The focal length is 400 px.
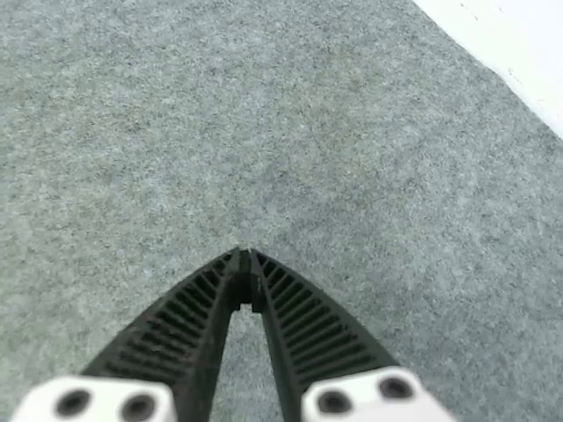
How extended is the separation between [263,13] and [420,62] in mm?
95

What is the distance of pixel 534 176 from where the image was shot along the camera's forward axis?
20.9 cm

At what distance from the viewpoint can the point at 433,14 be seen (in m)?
0.24

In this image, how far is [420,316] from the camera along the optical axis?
0.19 m

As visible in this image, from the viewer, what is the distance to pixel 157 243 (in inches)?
7.83

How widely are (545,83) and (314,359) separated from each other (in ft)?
0.72

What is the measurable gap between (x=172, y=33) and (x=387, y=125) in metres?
0.13

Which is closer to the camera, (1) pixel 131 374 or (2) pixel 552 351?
(1) pixel 131 374

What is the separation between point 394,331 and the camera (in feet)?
0.61

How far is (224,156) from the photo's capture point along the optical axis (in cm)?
21.2

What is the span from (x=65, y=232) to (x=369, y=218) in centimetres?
15.2

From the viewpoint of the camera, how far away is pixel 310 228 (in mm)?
201

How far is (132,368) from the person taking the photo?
8.3 centimetres

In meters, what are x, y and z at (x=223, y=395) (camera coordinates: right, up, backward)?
(-0.023, -0.084, -0.179)

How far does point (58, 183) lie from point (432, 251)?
0.19 metres

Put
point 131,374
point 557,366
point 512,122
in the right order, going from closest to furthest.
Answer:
point 131,374 < point 557,366 < point 512,122

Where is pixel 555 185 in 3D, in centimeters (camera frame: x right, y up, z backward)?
(14.4, 1.0, -20.7)

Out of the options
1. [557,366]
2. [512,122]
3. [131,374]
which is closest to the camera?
[131,374]

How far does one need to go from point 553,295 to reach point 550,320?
0.01 meters

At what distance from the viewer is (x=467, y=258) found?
0.20 m

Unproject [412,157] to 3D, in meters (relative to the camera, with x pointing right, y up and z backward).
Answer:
(0.072, 0.026, -0.212)

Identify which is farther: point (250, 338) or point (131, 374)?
point (250, 338)

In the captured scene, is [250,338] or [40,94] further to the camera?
[40,94]
